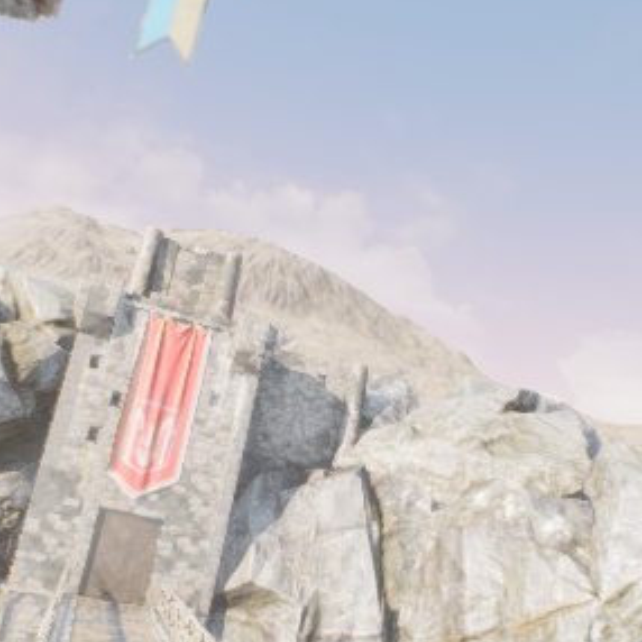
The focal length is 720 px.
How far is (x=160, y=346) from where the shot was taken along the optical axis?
35143mm

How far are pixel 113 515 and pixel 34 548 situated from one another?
363 cm

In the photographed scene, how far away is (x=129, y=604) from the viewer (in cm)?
3165

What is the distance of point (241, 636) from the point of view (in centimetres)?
3301

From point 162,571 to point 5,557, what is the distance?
7.25 m

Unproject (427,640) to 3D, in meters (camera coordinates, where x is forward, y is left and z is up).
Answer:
(30.67, -4.70, -14.24)

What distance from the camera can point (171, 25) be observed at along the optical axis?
3567mm

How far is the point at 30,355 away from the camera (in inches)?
1402

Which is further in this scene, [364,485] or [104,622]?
[364,485]

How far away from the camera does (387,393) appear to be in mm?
43383

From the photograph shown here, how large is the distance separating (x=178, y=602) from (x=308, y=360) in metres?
17.6

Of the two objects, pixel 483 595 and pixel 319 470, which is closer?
pixel 483 595

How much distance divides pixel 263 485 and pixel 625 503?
58.5 ft

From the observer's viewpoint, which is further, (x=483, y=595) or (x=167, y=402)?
(x=167, y=402)

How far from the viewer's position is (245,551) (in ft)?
114

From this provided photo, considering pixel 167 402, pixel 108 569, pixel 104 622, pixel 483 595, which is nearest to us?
pixel 104 622

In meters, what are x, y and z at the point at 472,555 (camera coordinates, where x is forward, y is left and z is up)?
(31.44, -6.79, -10.65)

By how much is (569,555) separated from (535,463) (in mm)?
7006

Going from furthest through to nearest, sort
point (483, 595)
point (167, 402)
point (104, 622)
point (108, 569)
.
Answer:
point (167, 402)
point (108, 569)
point (483, 595)
point (104, 622)

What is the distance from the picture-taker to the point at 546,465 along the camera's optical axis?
3565cm

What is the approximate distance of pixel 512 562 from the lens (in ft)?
101

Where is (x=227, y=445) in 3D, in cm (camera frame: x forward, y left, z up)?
(3522, 461, -634)

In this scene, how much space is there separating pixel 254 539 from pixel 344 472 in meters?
6.04
